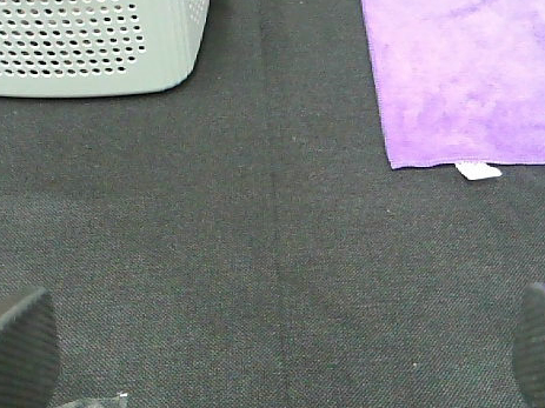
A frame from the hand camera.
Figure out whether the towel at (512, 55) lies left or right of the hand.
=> I'm going with right.
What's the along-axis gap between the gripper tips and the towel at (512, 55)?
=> Still 36.4 cm.
